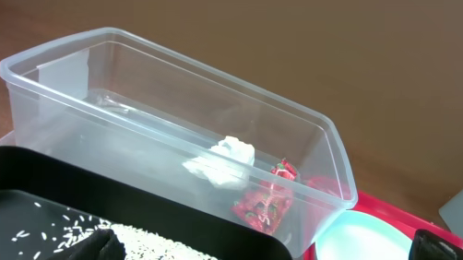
[request] Please report the distance between the fingertips and the black tray located at (21, 179). [inches]
[reply] My estimate: 10.4 inches.
